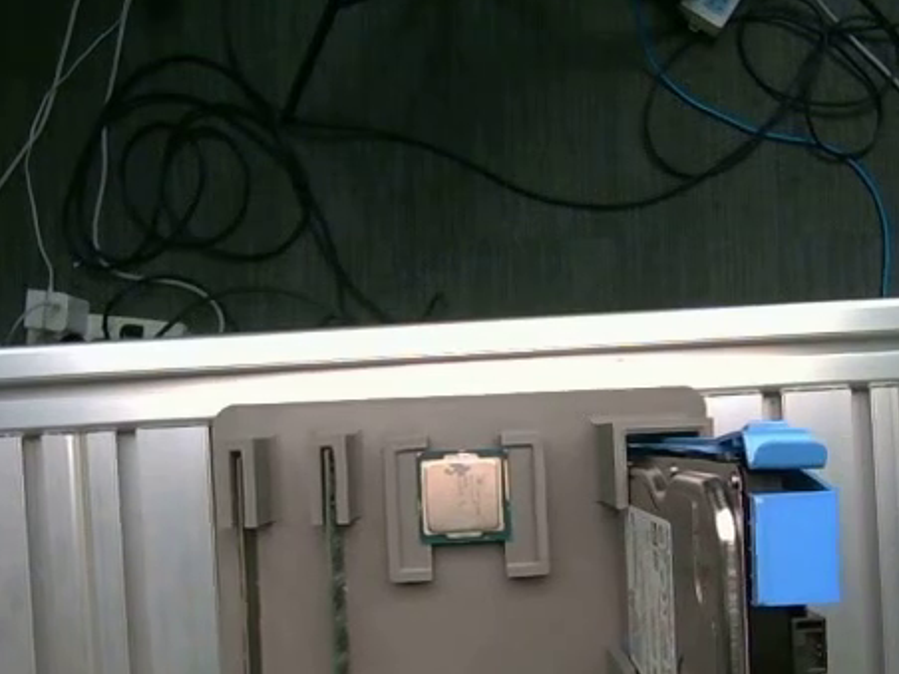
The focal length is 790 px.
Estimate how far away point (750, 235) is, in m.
1.185
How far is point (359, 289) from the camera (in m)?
1.170
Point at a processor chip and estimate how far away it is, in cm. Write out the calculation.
Location: (464, 496)
Endpoints: (420, 496), (508, 496)
Apparent size = 508 − 420 = 88 px
True size ≈ 3.5 cm
Depth = focal length × true size / apparent size = 790 × 3.5 / 88 = 31.4 cm
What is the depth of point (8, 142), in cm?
117.1
